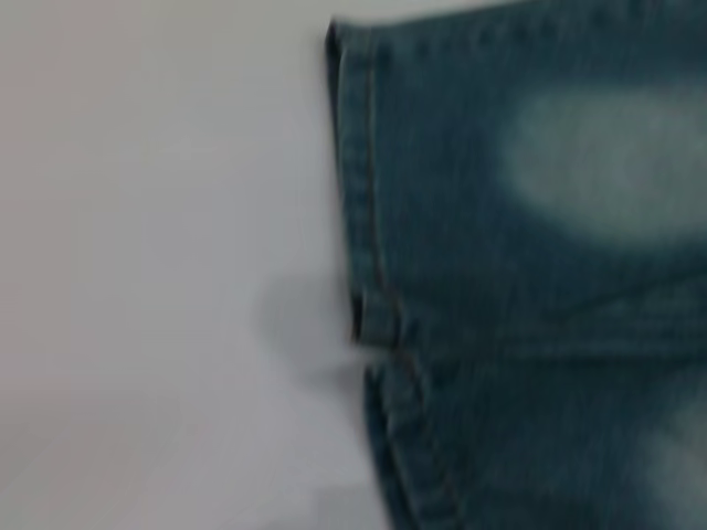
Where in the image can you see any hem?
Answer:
(359, 199)
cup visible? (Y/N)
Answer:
N
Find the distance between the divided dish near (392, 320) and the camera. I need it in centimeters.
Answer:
not in frame
